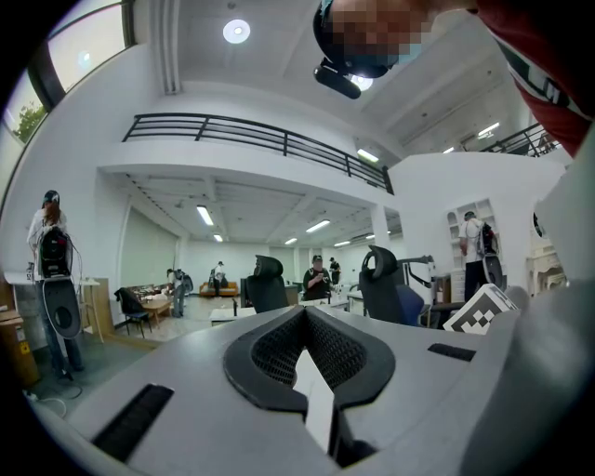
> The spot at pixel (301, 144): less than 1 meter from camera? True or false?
False.
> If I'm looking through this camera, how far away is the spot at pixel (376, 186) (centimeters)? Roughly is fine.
348 centimeters.
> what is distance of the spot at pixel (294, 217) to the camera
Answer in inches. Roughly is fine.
145 inches.
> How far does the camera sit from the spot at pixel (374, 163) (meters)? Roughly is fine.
5.28 meters.
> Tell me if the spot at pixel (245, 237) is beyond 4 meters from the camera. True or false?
True.
